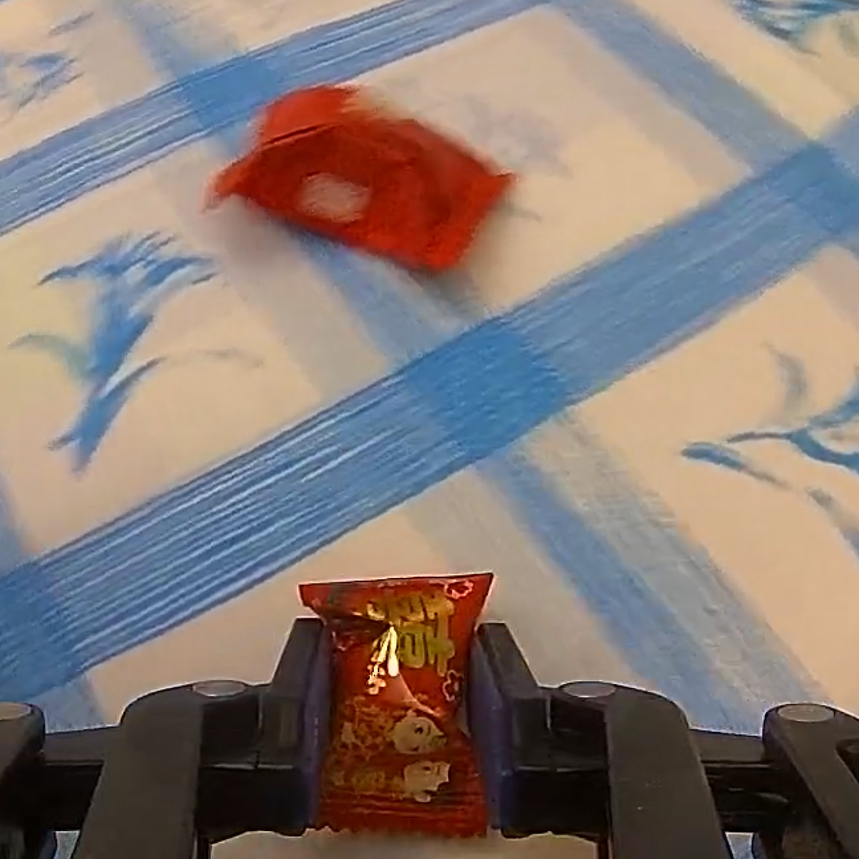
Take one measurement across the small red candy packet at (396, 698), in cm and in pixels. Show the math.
Actual size: about 3.8 cm
Edge pixels: (396, 578), (396, 833)
Size in pixels = 833 - 578 = 255 px
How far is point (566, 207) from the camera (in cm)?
23.6
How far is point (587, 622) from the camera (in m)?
0.178
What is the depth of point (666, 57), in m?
0.267
